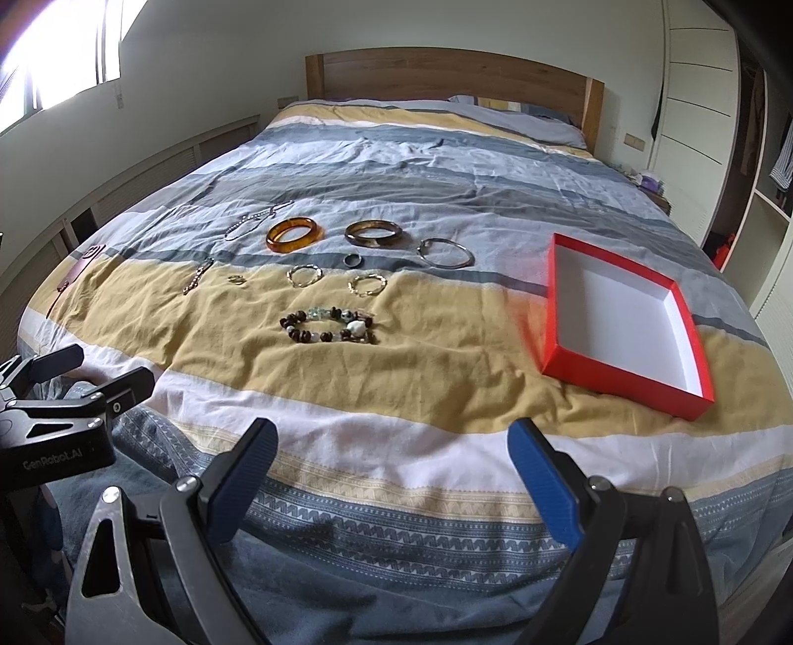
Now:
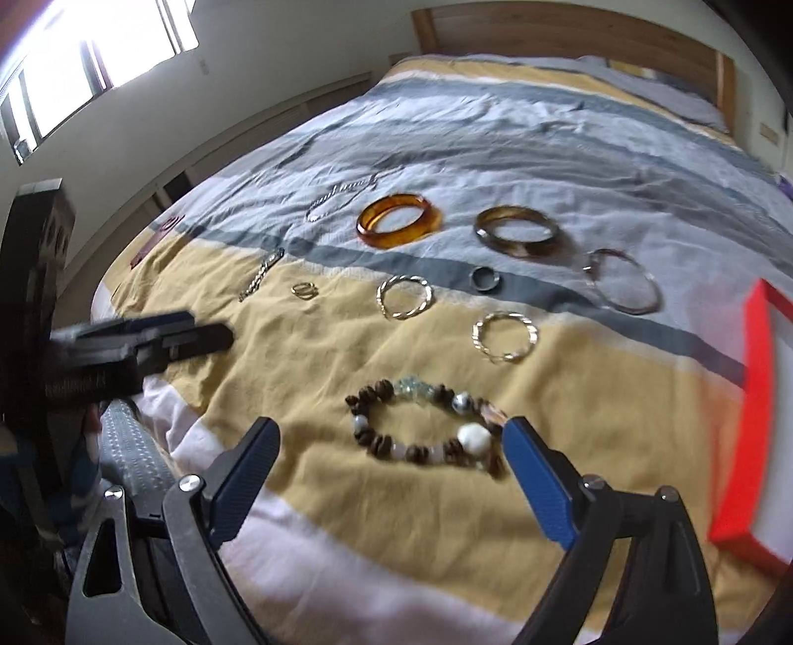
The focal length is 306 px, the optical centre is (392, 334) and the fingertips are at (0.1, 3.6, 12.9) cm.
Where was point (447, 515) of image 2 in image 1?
[350, 363]
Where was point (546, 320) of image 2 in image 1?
[392, 275]
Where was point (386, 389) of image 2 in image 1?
[302, 315]
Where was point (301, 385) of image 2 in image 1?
[247, 324]
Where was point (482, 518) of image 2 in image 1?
[370, 360]
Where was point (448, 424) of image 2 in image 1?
[340, 325]
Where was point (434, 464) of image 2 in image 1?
[336, 341]
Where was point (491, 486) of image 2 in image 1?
[371, 346]
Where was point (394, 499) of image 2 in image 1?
[317, 362]
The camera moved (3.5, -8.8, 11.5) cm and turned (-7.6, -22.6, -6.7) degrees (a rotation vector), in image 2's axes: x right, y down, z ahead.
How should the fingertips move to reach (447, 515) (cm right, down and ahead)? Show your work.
Match in image 1: (350, 363)
Lens distortion: too large to triangulate
Depth ≈ 11.8 cm
Right of the camera ≈ 2.5 cm
Down from the camera ≈ 8.1 cm
Offset = (right, down, depth) − fingertips = (2.5, 8.1, 11.8) − (0.1, 3.6, 12.9) = (2.4, 4.5, -1.1) cm
Between the fingers? no
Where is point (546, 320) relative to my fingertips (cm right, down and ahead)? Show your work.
Match in image 1: (392, 275)
Lens distortion: small
Corrected for the turn = (392, 275) rotated by (7.6, 22.6, 6.7) degrees = (533, 232)
Shift in y = 232 − 320 = -88 px
Pixels from centre = 232 − 334 = -102 px
Depth = (focal length × move down − pixels from centre × move ahead) / shift = (306 × (-8.8) − (-102) × 11.5) / (-88) = (-2692.8 − (-1173)) / (-88) = -1519.8 / (-88) = 17.3 cm
Right of the camera ≈ 9.6 cm
Down from the camera ≈ -0.9 cm
Offset = (right, down, depth) − fingertips = (9.6, -0.9, 17.3) − (0.1, 3.6, 12.9) = (9.5, -4.5, 4.4) cm
Between the fingers? no
